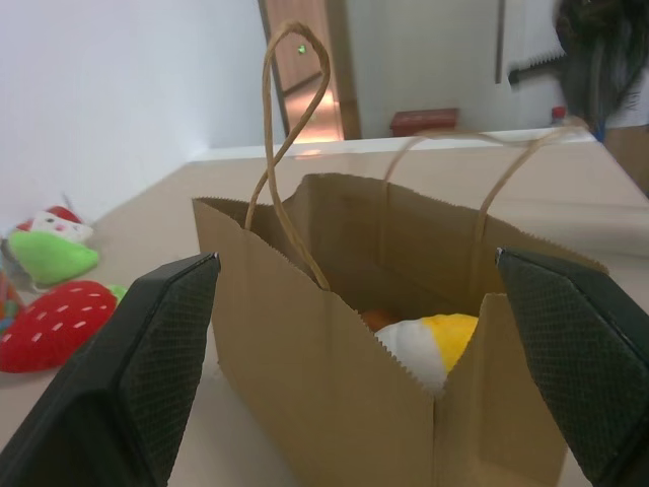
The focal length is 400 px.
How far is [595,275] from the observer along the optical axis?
75 millimetres

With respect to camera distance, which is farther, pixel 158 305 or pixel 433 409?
pixel 433 409

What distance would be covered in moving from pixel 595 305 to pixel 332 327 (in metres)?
0.091

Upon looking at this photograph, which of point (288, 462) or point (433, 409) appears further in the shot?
point (288, 462)

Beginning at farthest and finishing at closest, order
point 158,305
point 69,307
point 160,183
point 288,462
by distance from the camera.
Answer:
point 160,183 > point 69,307 > point 288,462 > point 158,305

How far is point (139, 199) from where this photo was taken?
71.3cm

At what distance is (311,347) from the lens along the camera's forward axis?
162 mm

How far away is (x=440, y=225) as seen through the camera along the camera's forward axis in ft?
0.724

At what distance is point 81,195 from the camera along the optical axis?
61.5cm

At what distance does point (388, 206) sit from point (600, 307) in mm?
187

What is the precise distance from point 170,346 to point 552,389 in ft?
0.236

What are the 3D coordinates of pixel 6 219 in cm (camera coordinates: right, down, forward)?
(-41.5, -3.4, 51.5)

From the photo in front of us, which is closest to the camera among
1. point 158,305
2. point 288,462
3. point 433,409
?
point 158,305

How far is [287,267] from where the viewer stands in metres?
0.163

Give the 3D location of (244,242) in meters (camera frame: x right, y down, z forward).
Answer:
(-0.038, -0.001, 0.189)

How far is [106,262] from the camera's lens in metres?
0.515

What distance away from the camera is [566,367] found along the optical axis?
0.072 meters

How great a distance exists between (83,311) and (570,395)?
34.6 cm

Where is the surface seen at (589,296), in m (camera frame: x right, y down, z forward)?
(0.046, 0.009, 0.068)

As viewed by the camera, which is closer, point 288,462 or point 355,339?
point 355,339

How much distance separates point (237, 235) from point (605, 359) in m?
0.159

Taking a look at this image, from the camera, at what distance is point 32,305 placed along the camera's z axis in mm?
328
